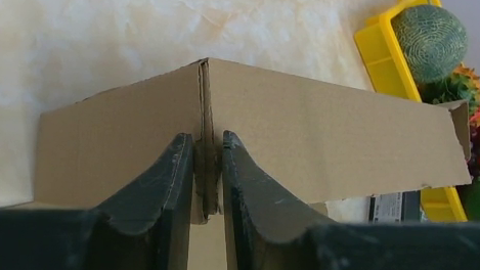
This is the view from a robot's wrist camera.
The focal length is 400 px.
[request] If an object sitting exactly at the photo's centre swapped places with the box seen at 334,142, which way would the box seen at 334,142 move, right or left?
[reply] left
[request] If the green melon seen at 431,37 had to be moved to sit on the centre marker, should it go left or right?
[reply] left
